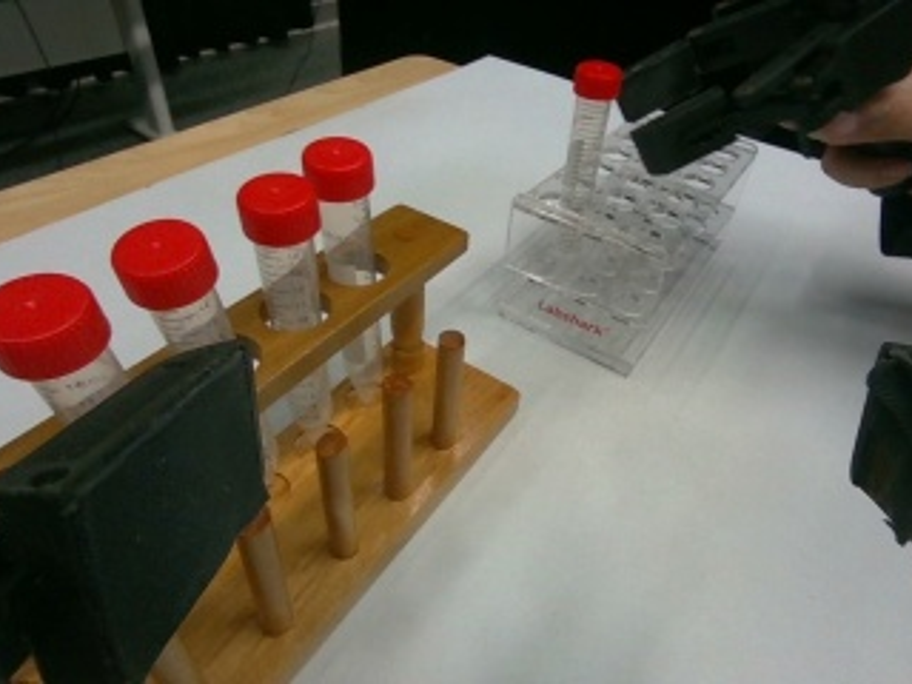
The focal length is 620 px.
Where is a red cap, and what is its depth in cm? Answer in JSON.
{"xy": [44, 332], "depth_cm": 11.6}
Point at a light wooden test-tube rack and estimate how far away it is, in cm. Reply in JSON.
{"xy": [240, 654], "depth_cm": 18.5}
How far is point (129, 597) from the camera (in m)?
0.061
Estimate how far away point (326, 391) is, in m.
0.226
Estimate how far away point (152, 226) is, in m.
0.144
